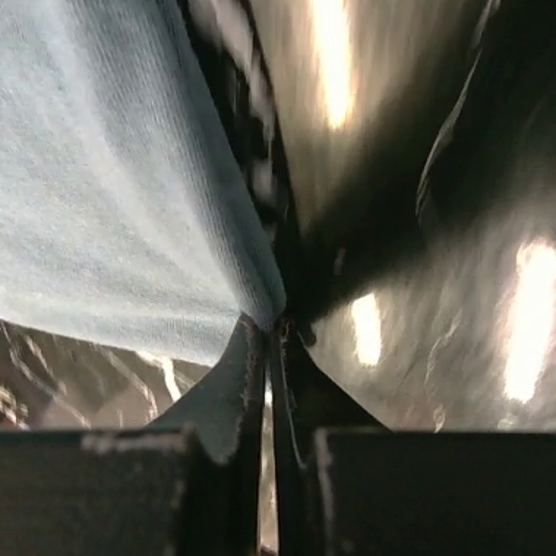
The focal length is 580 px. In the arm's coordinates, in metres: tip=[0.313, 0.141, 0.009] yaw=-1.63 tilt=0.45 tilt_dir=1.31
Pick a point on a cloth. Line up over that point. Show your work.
Cloth: at (16, 154)
Where the gripper would land: (268, 326)
Gap right in the image ≈ -0.064 m
Gap up in the image ≈ 0.038 m
Image right, in the arm's axes = (cos(yaw), sin(yaw)) = (cos(-1.63), sin(-1.63)) = (-0.059, -0.998)
Image up, in the arm's axes = (-sin(yaw), cos(yaw)) = (0.998, -0.059)
Move = gap right × image right + gap up × image up = -0.064 × (-0.059, -0.998) + 0.038 × (0.998, -0.059) = (0.042, 0.062) m
Goal = tip + move = (0.313, 0.141) + (0.042, 0.062) = (0.355, 0.203) m
Distance to move = √(0.042² + 0.062²) = 0.075 m
Lined up already (within 0.02 m)? 0.075 ≥ 0.02, so no
